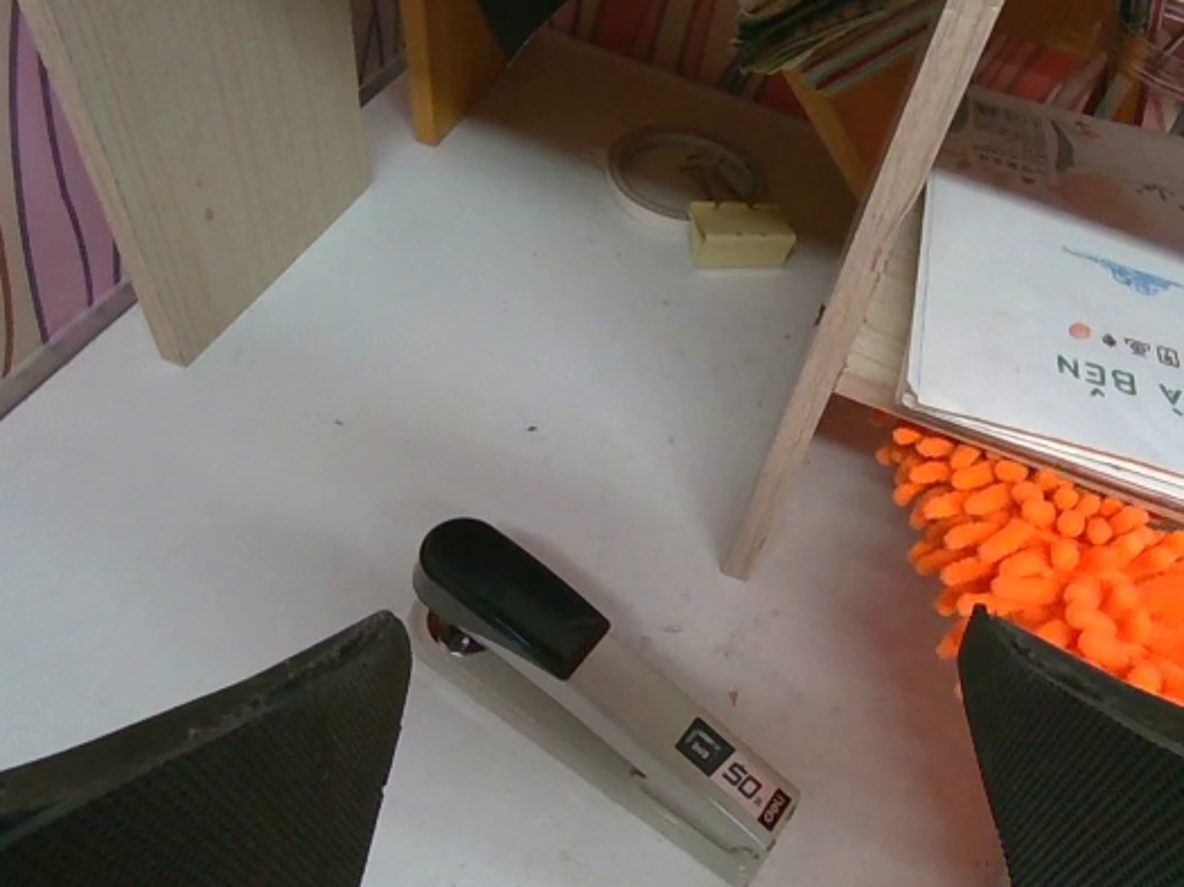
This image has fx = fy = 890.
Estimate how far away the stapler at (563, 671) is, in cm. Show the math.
Real size ≈ 13.9 cm
Edges: (418, 566), (782, 829)
Size in pixels = √((782 − 418)² + (829 − 566)²) = 449 px
Distance = focal length × real size / size in pixels = 890 × 13.9 / 449 = 27.6 cm
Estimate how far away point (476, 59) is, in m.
0.50
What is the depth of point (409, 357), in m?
0.40
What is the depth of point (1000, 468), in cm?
26.2
